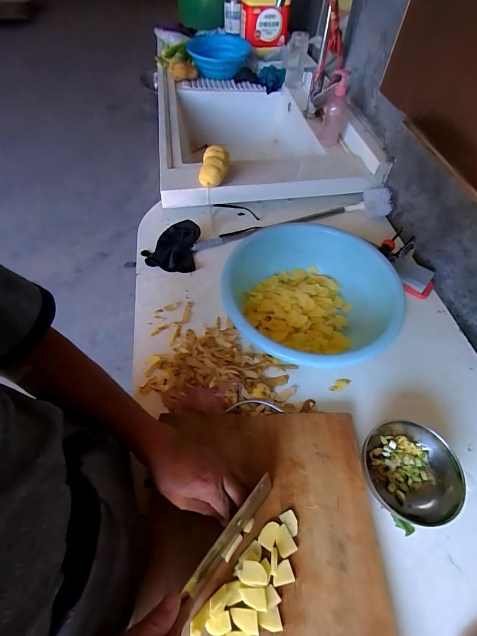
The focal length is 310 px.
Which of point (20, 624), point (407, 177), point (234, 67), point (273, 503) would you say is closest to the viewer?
point (20, 624)

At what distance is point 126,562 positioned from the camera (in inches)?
13.85

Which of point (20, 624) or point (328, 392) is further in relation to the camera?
point (328, 392)

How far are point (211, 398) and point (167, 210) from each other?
1.815 feet

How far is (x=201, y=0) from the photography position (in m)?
1.48

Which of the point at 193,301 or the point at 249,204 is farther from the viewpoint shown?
the point at 249,204

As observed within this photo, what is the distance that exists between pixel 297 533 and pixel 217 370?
0.28 metres

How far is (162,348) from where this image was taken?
63.9 centimetres

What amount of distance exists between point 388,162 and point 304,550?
35.02 inches

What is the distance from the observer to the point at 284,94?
118.1cm

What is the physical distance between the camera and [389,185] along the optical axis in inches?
33.06

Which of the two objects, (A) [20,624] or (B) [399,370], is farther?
(B) [399,370]

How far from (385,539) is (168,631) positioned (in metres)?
0.32

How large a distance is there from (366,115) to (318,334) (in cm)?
74.3

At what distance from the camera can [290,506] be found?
0.46 m

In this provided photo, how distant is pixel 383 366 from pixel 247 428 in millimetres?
305

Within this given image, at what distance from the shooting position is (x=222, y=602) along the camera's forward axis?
0.39 metres

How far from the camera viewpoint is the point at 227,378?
23.11 inches

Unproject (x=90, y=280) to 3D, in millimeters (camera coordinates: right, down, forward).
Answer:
(-892, -225, 1865)

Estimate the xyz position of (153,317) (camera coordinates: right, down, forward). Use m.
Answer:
(-0.186, -0.001, 0.677)

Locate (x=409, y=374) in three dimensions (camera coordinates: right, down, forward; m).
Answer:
(0.332, 0.111, 0.605)

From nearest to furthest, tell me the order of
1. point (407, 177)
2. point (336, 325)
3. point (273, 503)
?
point (273, 503), point (336, 325), point (407, 177)

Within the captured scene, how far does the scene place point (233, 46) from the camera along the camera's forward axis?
1294mm
